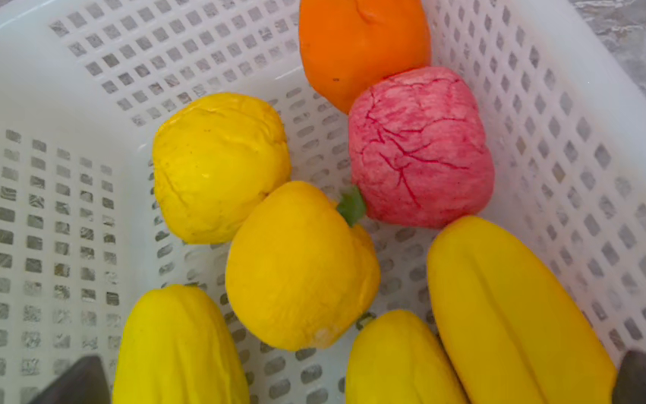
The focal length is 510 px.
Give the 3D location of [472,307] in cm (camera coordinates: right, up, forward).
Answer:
(5.7, -3.5, 19.9)

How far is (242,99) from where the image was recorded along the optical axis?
0.816ft

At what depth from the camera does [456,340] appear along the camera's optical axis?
7.79 inches

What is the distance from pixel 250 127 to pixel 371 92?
0.059 meters

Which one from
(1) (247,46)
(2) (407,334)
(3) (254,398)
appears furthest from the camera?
(1) (247,46)

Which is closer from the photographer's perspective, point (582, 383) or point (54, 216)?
point (582, 383)

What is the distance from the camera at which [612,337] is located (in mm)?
196

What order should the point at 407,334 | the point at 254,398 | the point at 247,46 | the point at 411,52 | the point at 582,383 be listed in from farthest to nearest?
the point at 247,46 → the point at 254,398 → the point at 411,52 → the point at 407,334 → the point at 582,383

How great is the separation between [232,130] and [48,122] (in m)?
0.119

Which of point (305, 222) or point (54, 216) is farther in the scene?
point (54, 216)

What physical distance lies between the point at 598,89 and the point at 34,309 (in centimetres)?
24.5

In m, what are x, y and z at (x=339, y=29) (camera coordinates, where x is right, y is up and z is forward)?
(0.008, 0.078, 0.236)

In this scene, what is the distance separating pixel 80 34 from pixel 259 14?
97 mm

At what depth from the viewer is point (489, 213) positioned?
250 mm

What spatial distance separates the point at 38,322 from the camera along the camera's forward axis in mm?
244

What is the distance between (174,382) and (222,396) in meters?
0.020

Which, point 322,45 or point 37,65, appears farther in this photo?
point 37,65

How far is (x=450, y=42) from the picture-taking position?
0.247 metres

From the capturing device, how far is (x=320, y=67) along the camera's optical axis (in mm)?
248

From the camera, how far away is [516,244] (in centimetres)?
20.2

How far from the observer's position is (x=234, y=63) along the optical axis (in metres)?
0.309

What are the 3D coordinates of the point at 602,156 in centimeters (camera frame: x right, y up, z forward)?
(9.3, 1.4, 16.5)
